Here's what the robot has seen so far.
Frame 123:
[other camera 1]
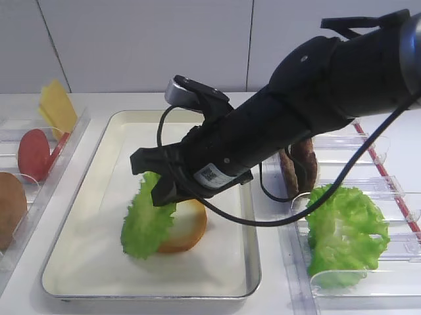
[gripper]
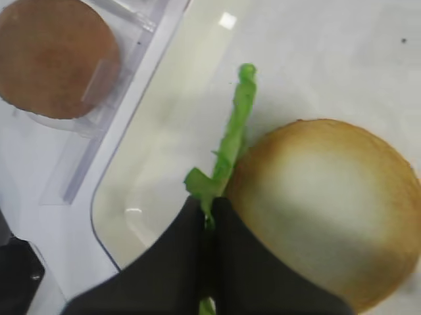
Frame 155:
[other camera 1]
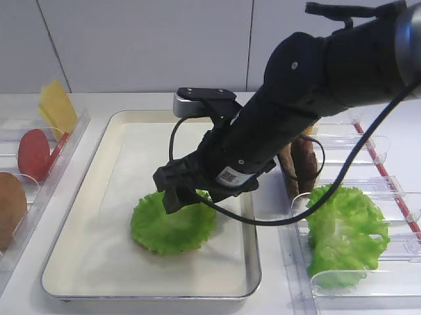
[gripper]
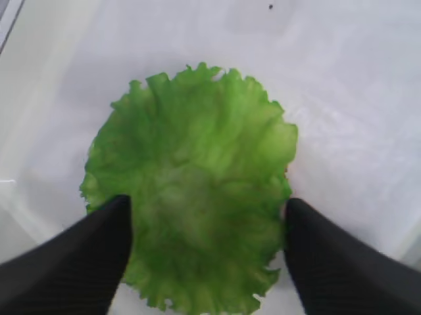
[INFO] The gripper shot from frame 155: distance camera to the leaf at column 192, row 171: 152mm
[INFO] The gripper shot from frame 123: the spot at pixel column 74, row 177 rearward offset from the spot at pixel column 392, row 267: 174mm
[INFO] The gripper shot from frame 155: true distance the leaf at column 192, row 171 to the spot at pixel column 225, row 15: 82mm
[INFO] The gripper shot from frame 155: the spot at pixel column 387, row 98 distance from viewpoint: 139mm
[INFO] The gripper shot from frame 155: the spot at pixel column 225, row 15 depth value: 166mm
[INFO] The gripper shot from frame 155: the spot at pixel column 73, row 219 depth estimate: 199mm
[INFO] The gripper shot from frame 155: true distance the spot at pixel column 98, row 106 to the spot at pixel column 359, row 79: 143mm
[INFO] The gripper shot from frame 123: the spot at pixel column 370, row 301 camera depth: 138mm
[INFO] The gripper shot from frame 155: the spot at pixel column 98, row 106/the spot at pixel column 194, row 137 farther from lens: the spot at pixel column 98, row 106
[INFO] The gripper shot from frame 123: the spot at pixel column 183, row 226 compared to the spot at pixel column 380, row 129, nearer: the spot at pixel column 183, row 226
